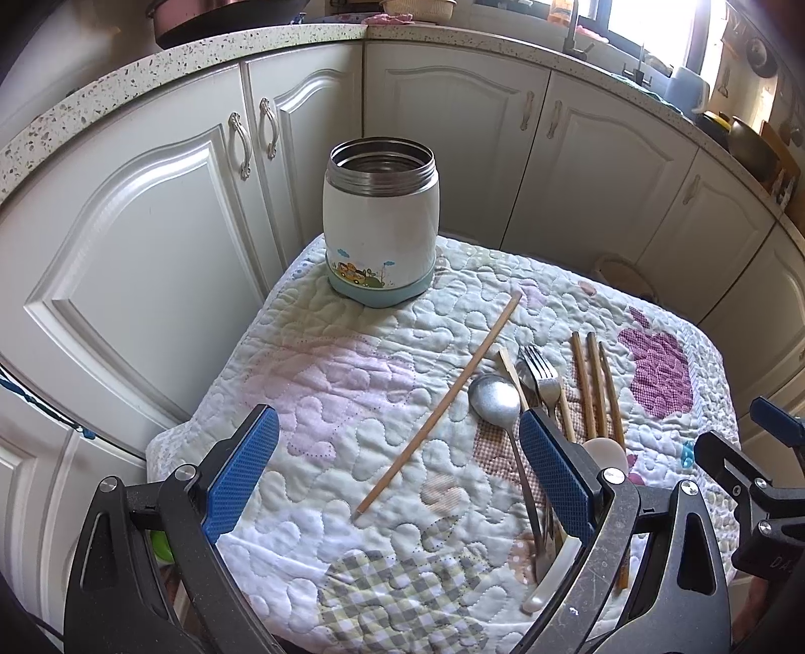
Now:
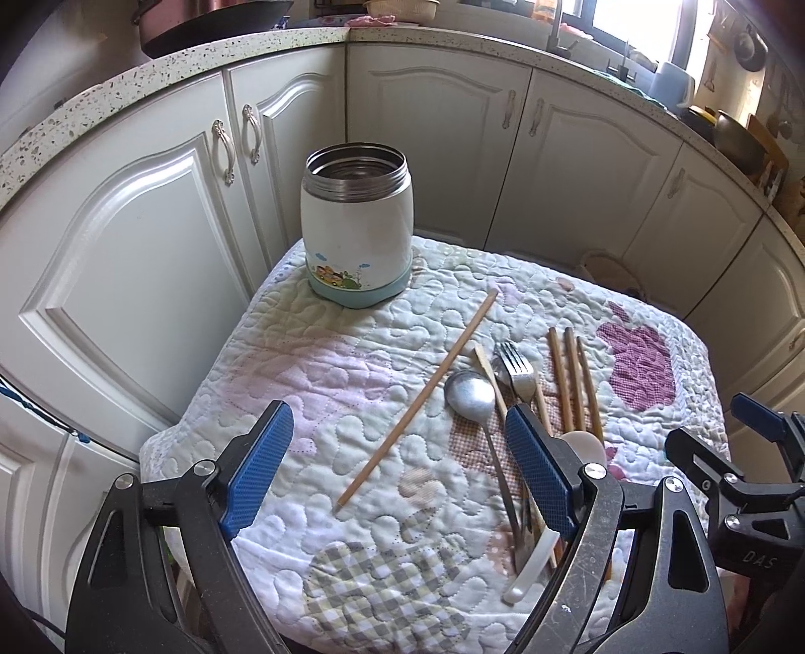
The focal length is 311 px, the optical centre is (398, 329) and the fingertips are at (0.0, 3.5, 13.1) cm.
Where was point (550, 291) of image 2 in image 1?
[573, 295]
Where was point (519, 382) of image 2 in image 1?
[544, 387]
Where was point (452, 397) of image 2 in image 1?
[476, 401]
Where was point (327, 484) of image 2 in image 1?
[346, 490]
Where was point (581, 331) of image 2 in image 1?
[603, 336]
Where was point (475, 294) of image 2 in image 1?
[499, 296]
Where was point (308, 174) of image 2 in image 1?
[332, 167]
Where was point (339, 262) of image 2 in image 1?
[362, 259]
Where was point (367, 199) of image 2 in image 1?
[393, 195]
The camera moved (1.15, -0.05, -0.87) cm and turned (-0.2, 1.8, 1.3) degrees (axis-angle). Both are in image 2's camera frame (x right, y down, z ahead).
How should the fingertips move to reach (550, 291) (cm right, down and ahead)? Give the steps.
Match in image 1: (573, 295)
Lens distortion: too large to triangulate
Estimated depth ~ 31.5 cm
Right of the camera ~ 17.0 cm
Down from the camera ~ -4.2 cm
From the fingertips = (right, down, depth) - fingertips = (17.0, -4.2, 31.5) - (0.0, 3.5, 13.1) = (17.0, -7.7, 18.4) cm
Between the fingers? no
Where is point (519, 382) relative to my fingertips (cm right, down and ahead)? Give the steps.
Match in image 1: (544, 387)
Lens distortion: too large to triangulate
Estimated depth ~ 23.8 cm
Right of the camera ~ 9.9 cm
Down from the camera ~ 4.3 cm
From the fingertips = (right, down, depth) - fingertips = (9.9, 4.3, 23.8) - (0.0, 3.5, 13.1) = (9.9, 0.8, 10.7) cm
Between the fingers? no
